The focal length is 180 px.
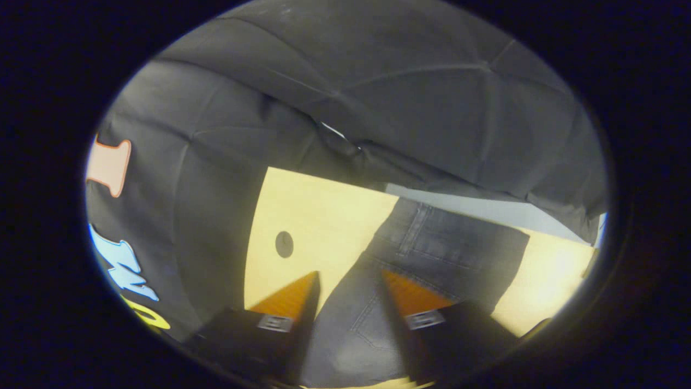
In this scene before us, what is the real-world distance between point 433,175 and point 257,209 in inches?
26.85

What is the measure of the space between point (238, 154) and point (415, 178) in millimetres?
727

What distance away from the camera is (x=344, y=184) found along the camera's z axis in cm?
25.6

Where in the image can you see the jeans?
(450, 244)

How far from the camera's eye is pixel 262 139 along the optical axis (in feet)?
1.40

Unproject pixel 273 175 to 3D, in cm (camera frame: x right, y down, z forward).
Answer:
(-16.0, -4.8, 36.3)

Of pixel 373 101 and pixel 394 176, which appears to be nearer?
pixel 373 101

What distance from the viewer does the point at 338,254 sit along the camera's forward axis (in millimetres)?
231

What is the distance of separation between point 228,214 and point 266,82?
1.301 feet

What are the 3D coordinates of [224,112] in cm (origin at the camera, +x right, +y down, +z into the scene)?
(-29.5, -22.7, 30.6)

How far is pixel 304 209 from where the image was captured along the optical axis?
28.5 cm

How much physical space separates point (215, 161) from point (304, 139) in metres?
0.30

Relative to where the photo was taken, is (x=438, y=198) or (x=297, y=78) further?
(x=438, y=198)

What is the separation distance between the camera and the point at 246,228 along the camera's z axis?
44.9cm

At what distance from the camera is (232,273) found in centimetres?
41.9

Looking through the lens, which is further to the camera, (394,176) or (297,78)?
(394,176)

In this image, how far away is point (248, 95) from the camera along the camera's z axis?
0.32 meters

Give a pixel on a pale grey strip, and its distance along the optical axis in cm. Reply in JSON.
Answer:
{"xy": [466, 206], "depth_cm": 73.8}

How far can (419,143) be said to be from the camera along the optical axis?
45.7 cm
